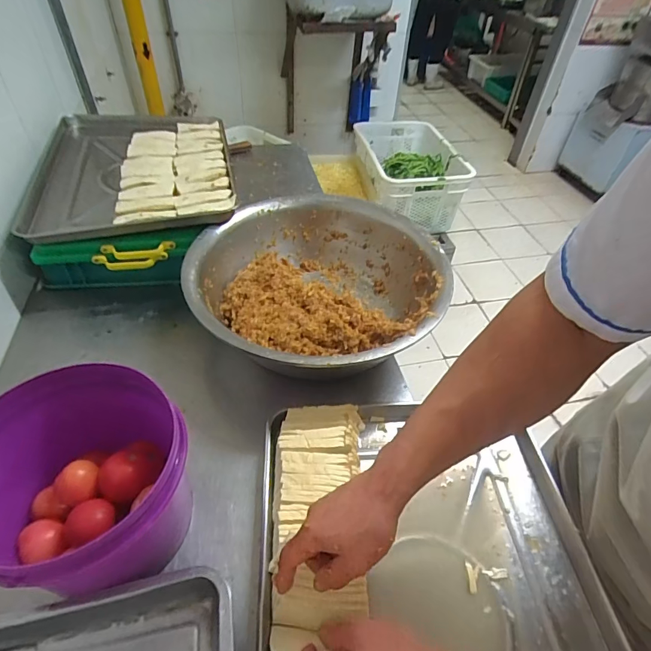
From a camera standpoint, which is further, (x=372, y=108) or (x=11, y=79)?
(x=372, y=108)

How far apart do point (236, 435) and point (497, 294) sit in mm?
1744

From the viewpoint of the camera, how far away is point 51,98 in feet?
3.987

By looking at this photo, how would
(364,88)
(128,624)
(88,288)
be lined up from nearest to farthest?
(128,624), (88,288), (364,88)

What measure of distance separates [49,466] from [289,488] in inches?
12.01

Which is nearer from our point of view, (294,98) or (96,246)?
(96,246)

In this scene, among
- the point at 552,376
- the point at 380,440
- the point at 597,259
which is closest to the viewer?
the point at 597,259

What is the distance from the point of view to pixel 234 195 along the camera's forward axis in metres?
0.845

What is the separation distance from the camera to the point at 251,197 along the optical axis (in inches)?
47.51

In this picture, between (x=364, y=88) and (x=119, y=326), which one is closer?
(x=119, y=326)

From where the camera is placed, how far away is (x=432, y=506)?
59.1cm

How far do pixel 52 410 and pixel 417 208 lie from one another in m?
1.869

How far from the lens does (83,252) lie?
2.562 ft

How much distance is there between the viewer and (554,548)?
551 mm

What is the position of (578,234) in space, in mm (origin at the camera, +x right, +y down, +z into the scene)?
(212, -76, 346)

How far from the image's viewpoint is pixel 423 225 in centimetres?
214.3

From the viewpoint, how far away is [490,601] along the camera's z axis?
0.513 meters

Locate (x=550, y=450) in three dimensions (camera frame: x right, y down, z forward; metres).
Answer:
(0.384, 0.213, 0.703)

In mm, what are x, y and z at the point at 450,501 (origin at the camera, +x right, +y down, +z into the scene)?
(181, 255, 597)

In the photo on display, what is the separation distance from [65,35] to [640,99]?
258.3cm

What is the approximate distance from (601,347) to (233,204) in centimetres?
67.6

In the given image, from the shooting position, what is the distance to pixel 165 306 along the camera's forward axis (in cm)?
85.3

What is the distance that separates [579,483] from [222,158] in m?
0.983
